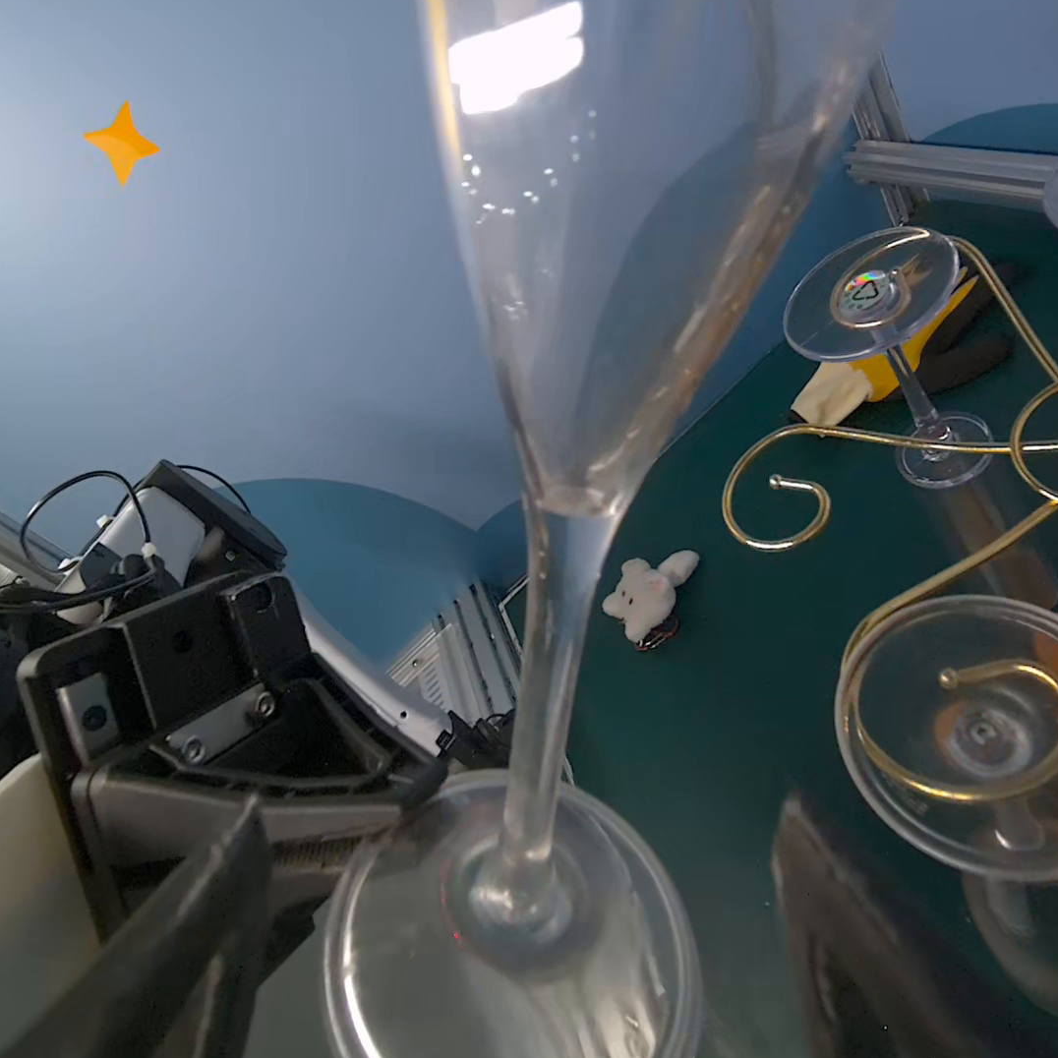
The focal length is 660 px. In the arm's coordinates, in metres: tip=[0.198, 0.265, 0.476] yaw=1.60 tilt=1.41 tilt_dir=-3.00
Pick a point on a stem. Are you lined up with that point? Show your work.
Stem: at (525, 810)
Spot straight below the gripper: (594, 895)
Error right in the picture ≈ -0.005 m
Error up in the picture ≈ 0.010 m
Picture right, in the arm's axes = (cos(yaw), sin(yaw)) = (cos(1.60), sin(1.60)) = (-0.029, 1.000)
Picture up, in the arm's axes = (-sin(yaw), cos(yaw)) = (-1.000, -0.029)
Move = error right · picture right + error up · picture up = -0.005 · (-0.029, 1.000) + 0.010 · (-1.000, -0.029) = (-0.010, -0.005) m
Target = tip + move = (0.198, 0.265) + (-0.010, -0.005) = (0.188, 0.260) m
Length of the move = √((-0.010)² + (-0.005)²) = 0.011 m
Lined up (within 0.02 m)? 0.011 < 0.02, so yes
